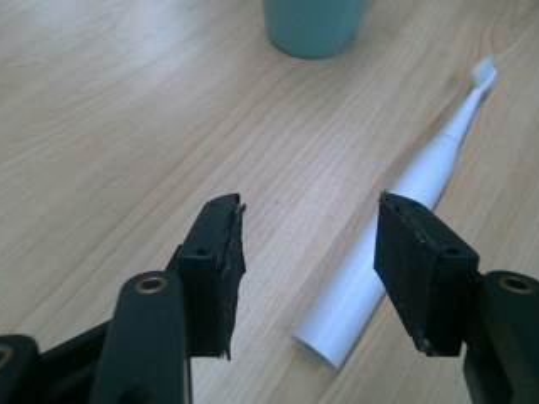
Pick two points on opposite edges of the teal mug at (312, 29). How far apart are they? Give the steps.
True size ≈ 6.6 cm
Edges: (266, 29), (356, 29)
Size in pixels = 356 - 266 = 90 px
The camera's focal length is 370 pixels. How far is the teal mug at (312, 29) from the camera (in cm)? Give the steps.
Distance = focal length * true size / size in pixels = 370 * 6.6 / 90 = 27.1 cm
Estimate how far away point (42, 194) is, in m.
0.222
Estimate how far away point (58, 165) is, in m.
0.232
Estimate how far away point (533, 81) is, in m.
0.266
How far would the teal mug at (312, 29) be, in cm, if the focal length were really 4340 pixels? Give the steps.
Distance = focal length * true size / size in pixels = 4340 * 6.6 / 90 = 318.3 cm
